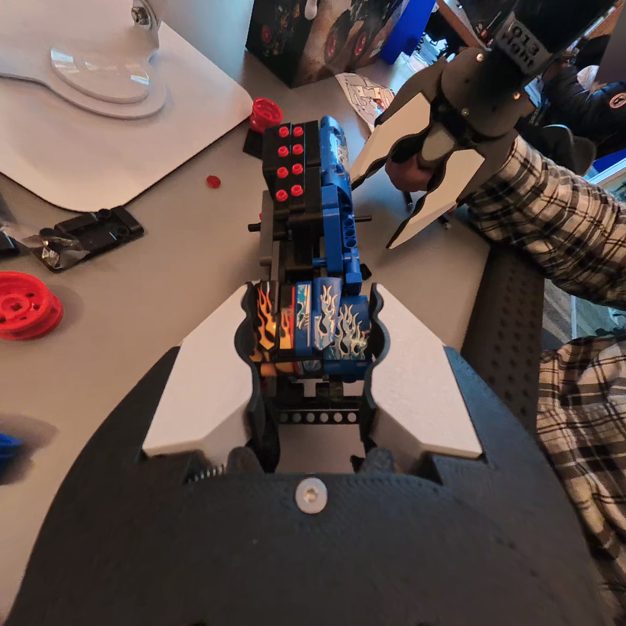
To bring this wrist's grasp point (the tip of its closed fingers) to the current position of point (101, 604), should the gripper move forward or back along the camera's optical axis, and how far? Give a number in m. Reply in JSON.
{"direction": "back", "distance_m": 0.114}

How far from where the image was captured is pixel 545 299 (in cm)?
210.5

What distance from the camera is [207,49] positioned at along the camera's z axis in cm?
28.5

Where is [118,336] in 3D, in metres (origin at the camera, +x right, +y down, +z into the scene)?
(-0.116, 0.014, 0.157)

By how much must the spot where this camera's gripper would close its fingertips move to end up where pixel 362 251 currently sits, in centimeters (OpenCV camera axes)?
(5.2, -5.0, 12.7)

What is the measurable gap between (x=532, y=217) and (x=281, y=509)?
448 mm

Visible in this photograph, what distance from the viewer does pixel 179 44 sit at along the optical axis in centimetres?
26.3

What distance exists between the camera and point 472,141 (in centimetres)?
22.1

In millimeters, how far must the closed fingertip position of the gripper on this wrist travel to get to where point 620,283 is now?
479

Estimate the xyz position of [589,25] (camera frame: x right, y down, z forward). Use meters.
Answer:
(0.155, -0.161, 0.147)

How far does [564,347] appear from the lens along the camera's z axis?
1.199ft

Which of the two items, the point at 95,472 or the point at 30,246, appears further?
the point at 30,246

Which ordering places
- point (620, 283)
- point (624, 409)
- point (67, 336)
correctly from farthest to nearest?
point (620, 283)
point (624, 409)
point (67, 336)

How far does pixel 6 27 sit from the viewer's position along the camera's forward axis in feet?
0.621

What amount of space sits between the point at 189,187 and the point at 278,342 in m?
0.169

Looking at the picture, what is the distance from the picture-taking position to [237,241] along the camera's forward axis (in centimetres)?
21.7

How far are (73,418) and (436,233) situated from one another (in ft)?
1.304

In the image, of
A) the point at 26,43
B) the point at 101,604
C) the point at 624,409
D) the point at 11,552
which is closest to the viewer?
the point at 101,604

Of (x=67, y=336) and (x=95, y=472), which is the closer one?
(x=95, y=472)

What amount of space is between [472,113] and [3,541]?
376 millimetres

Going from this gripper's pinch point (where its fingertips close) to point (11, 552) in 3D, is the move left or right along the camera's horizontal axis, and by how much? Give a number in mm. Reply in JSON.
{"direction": "left", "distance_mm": 129}

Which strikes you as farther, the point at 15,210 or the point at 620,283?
the point at 620,283

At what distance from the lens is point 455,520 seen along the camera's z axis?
0.046 m

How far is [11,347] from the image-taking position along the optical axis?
0.445ft

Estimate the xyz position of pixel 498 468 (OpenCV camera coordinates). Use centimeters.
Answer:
(4.0, 3.4, 5.7)

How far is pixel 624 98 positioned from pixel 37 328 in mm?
2132

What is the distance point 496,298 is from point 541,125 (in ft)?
6.094
